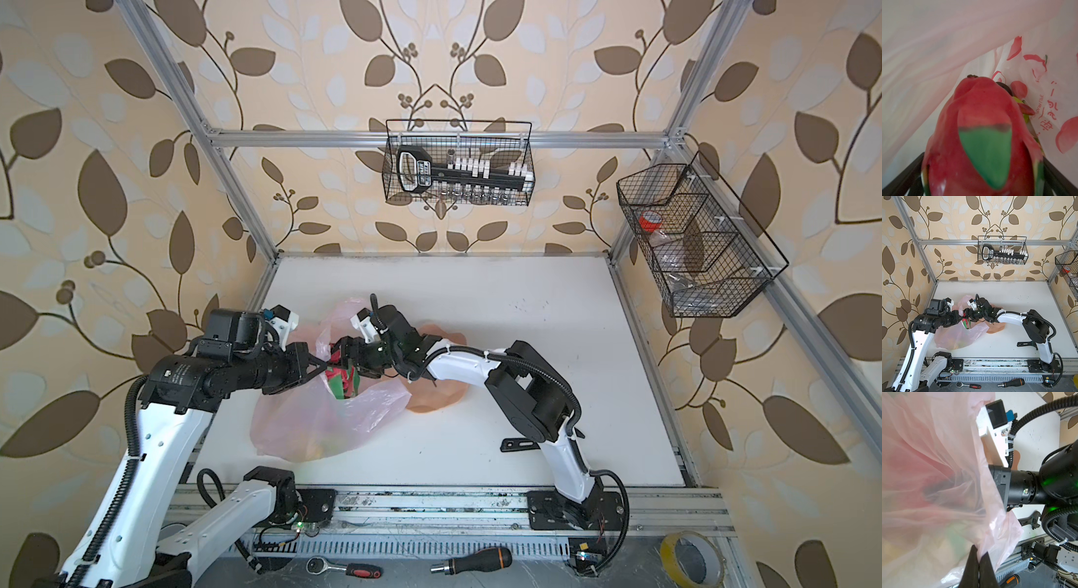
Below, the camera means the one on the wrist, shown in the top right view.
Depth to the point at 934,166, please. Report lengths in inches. 2.7 inches
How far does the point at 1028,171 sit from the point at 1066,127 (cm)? 12.6 centimetres
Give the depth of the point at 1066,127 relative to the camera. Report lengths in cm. 15.6 centimetres
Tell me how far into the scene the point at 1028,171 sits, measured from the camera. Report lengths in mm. 69 millimetres
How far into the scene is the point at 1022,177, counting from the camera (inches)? 2.7 inches
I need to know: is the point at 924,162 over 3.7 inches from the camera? No
